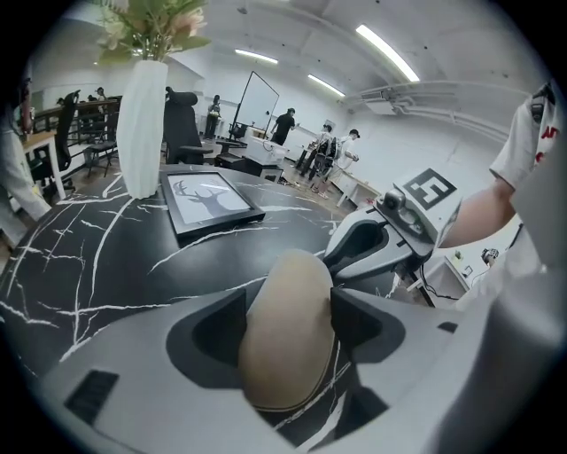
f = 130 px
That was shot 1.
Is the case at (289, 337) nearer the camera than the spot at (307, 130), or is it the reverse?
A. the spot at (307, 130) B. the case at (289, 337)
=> B.
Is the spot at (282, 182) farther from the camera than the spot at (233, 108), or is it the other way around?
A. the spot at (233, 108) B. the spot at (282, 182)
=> A.
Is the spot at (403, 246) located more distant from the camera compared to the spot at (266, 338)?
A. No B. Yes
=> B.
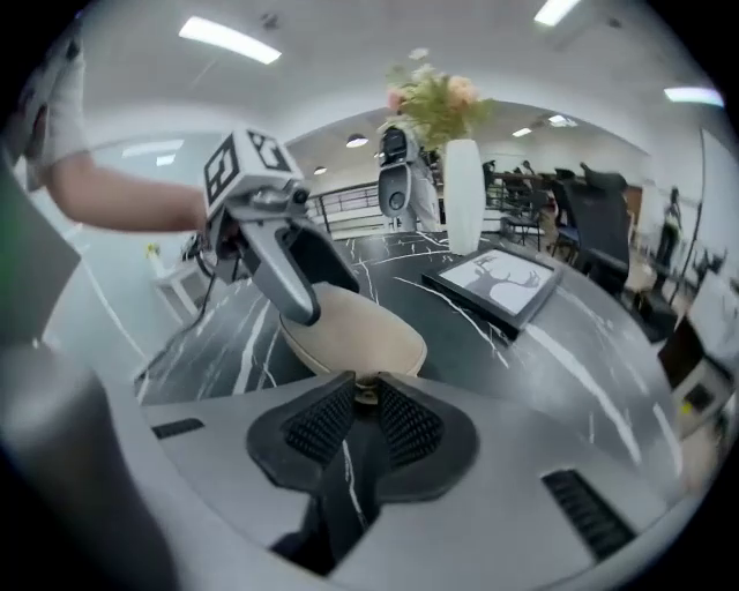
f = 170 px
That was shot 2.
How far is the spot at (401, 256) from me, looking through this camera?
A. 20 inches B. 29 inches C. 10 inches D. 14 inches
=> D.
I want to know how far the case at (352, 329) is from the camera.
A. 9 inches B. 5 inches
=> B.
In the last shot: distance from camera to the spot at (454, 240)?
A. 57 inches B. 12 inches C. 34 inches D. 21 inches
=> B.
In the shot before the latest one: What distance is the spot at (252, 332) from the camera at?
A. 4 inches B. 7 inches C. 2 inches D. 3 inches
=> D.
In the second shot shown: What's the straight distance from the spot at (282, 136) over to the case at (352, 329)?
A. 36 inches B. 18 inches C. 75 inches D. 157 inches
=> D.
